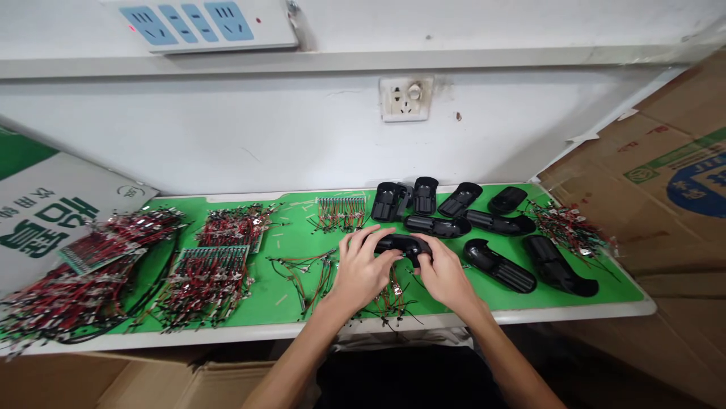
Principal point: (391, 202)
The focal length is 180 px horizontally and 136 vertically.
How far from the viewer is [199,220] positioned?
1.431ft

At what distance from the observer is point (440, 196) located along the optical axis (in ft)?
1.578

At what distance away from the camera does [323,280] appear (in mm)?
331

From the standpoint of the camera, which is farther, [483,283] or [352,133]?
[352,133]

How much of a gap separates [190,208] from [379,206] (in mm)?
496

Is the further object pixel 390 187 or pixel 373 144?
pixel 390 187

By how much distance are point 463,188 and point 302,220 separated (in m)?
0.415

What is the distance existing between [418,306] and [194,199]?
0.664 meters

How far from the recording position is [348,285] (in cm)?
24.7

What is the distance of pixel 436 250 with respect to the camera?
282mm

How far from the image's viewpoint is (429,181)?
0.466 meters

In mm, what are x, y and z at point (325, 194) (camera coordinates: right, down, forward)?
(-176, -30, 480)

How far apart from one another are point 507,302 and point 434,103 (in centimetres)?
47.8

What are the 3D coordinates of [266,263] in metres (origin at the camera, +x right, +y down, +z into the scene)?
(-0.252, 0.163, 0.362)

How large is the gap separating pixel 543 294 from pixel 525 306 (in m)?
0.045

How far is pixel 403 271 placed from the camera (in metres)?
0.347

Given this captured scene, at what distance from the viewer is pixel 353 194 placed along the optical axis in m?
0.481

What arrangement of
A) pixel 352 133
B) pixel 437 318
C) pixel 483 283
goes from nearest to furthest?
1. pixel 437 318
2. pixel 483 283
3. pixel 352 133

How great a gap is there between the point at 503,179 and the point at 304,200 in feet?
1.861

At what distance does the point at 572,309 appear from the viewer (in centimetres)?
30.9

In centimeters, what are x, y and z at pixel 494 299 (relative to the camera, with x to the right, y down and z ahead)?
(18.0, 22.4, 31.3)

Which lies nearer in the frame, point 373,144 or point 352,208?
point 373,144

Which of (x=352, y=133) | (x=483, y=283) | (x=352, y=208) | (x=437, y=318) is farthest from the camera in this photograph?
(x=352, y=208)
